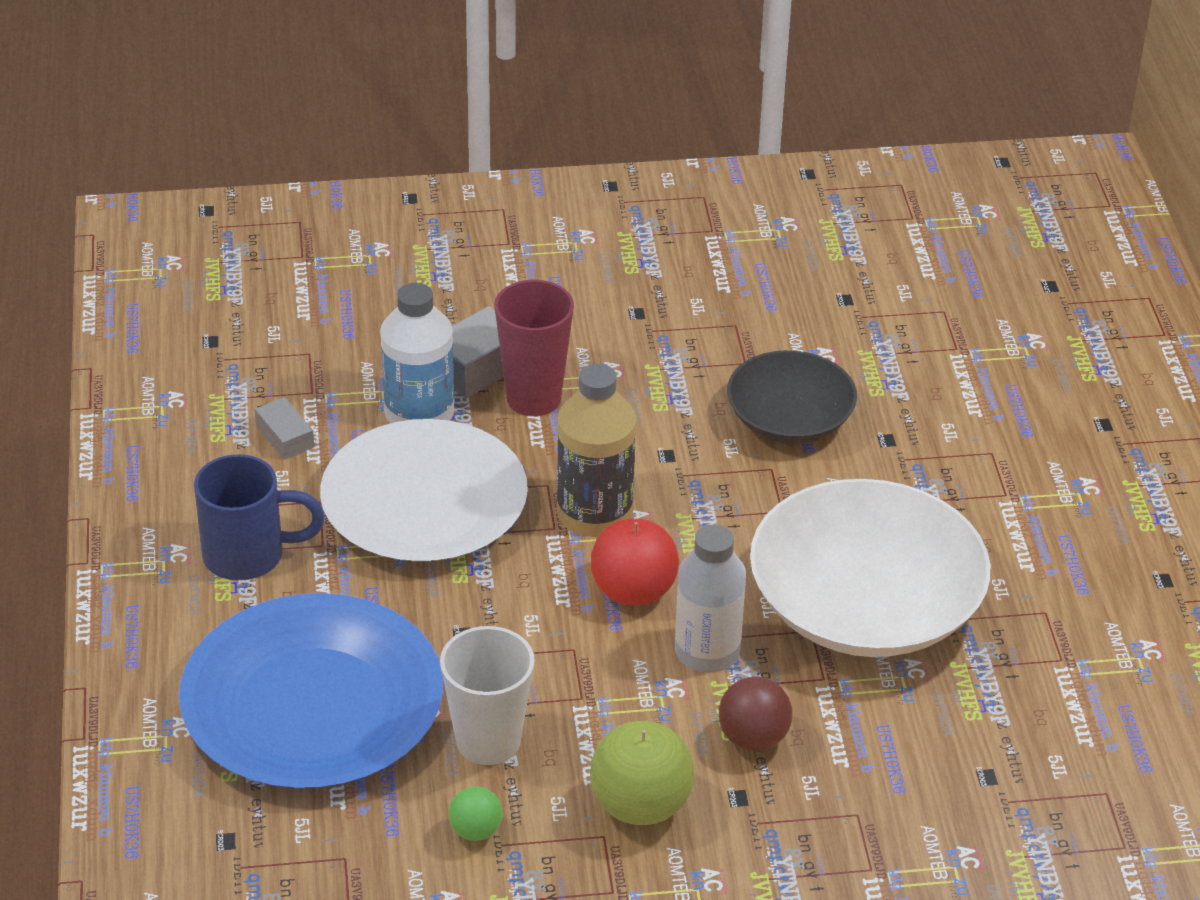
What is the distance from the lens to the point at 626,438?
2.236m

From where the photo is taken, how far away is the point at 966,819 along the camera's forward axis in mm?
2078

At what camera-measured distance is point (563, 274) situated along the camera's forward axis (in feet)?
8.369

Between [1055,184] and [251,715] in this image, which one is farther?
[1055,184]

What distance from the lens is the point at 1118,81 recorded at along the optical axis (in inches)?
156.19

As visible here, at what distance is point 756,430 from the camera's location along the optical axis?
235.5 centimetres

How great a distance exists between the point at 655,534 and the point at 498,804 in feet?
0.926

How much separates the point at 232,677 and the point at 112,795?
0.458 ft

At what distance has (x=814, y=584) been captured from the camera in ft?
7.389

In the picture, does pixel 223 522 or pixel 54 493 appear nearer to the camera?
pixel 223 522

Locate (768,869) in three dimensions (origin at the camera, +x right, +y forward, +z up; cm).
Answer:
(12.4, 203.9, -30.9)

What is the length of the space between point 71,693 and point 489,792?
0.355 metres

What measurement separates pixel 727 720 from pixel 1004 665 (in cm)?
24.7

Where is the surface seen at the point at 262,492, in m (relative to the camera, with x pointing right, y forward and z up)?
(-0.276, 2.263, -0.035)

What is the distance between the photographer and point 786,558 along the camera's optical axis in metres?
2.252

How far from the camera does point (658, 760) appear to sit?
2.026 metres

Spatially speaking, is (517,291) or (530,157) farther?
(530,157)
